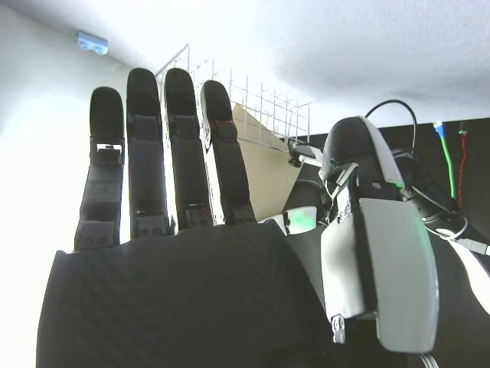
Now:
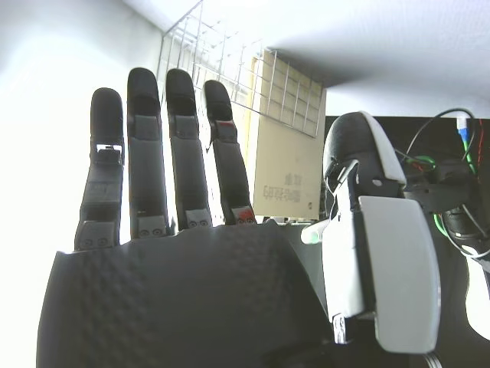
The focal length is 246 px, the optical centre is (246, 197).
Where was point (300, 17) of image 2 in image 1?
[275, 50]
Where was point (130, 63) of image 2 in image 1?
hidden
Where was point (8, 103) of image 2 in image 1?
[13, 159]
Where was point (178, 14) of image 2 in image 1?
[163, 60]
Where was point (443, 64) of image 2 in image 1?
[417, 76]
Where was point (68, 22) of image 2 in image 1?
[64, 80]
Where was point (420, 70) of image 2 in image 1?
[396, 83]
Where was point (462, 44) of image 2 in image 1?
[430, 56]
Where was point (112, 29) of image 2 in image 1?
[105, 80]
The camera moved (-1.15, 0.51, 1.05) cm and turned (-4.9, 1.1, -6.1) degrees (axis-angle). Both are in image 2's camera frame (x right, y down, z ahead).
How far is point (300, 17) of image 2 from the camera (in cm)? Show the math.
Same point in image 1: (275, 50)
Lens distortion: too large to triangulate
Depth by eye ≈ 27.2 cm
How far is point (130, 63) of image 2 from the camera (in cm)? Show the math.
Same point in image 1: hidden, so can't triangulate
Depth by eye ≈ 30.9 cm
